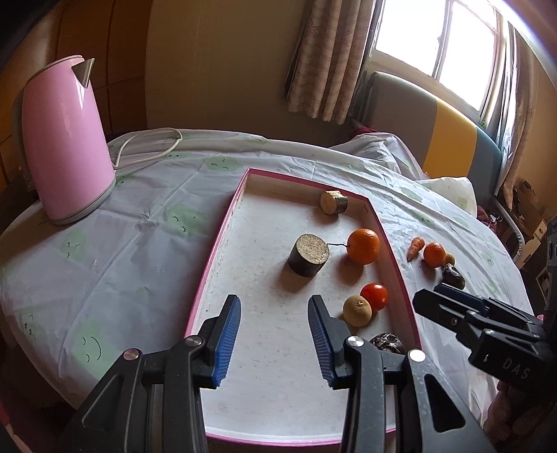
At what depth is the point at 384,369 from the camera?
0.06 m

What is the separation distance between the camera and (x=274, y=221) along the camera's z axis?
10.11 inches

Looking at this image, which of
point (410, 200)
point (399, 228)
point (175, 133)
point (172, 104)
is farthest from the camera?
point (172, 104)

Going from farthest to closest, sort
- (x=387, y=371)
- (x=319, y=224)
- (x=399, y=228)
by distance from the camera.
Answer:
(x=399, y=228) → (x=319, y=224) → (x=387, y=371)

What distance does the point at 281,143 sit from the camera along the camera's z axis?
407mm

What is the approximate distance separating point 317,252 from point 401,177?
43.0cm

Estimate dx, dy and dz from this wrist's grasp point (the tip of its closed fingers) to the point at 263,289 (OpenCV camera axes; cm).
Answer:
(-0.9, 0.7, 5.8)

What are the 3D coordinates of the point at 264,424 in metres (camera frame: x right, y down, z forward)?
(-0.007, 0.125, 0.109)

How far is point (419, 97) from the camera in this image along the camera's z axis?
709 millimetres

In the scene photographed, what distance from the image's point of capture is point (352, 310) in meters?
0.17

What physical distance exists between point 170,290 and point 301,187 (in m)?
0.21

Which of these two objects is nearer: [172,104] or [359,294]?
[359,294]

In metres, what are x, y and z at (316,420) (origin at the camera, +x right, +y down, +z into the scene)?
(0.032, 0.130, 0.114)

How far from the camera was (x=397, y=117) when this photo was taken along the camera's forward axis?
31.48 inches

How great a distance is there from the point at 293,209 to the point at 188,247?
0.475 feet

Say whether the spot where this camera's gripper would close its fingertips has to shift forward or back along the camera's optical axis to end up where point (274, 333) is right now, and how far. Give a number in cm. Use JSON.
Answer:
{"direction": "forward", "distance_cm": 3.1}

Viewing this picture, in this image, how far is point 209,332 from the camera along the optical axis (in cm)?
8.3

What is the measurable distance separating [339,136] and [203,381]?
1268 mm

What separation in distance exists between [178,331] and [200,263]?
71 mm

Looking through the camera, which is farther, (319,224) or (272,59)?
(272,59)

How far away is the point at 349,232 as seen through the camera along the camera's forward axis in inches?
10.66

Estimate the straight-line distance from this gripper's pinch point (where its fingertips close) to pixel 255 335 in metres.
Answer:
0.05

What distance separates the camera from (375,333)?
0.568 feet

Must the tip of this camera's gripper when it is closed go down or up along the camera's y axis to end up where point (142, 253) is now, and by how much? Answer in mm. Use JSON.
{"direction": "up", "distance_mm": 24}

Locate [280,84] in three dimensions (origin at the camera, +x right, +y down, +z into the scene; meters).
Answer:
(0.039, -0.894, 0.968)

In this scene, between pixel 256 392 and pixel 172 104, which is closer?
pixel 256 392

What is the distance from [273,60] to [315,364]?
133.3 cm
